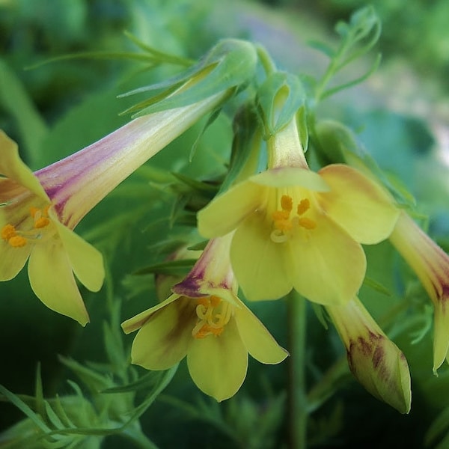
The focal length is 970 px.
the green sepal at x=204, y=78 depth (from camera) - 12.8 centimeters
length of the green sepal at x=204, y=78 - 1.9 centimeters
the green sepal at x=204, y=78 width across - 0.5 centimeters
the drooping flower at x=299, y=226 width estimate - 2.2 centimeters
